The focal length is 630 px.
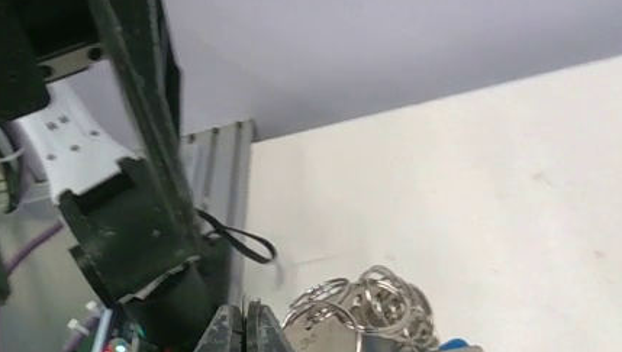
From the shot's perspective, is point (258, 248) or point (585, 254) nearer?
point (585, 254)

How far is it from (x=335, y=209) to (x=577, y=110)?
0.24 metres

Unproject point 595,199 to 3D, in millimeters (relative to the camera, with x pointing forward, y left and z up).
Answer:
(498, -215, -19)

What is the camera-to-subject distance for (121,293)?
403 millimetres

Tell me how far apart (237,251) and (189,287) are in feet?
0.33

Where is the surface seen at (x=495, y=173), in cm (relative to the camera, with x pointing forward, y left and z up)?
(55.2, -15.5, 0.1)

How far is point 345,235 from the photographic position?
21.04 inches

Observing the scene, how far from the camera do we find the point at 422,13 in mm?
680

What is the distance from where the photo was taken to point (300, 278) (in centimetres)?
50.3

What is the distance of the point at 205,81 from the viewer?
0.72m

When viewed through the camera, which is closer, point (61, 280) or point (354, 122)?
point (61, 280)

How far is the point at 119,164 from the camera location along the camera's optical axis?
1.366ft

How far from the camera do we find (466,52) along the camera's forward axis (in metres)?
0.70

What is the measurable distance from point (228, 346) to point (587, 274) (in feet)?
1.28

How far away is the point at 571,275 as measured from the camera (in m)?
0.44

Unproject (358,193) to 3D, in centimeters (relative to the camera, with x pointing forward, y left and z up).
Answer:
(57.7, -4.2, -1.7)

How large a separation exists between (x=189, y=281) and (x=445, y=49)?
40.3cm

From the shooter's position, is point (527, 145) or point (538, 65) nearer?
point (527, 145)

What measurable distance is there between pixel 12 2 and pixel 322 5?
50.1cm

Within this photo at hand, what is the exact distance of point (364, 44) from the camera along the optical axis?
0.70 metres

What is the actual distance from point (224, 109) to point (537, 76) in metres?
0.34

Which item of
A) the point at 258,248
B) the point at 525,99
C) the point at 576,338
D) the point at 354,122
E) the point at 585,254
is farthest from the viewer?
the point at 354,122

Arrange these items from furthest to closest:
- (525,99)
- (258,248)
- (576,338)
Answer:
1. (525,99)
2. (258,248)
3. (576,338)
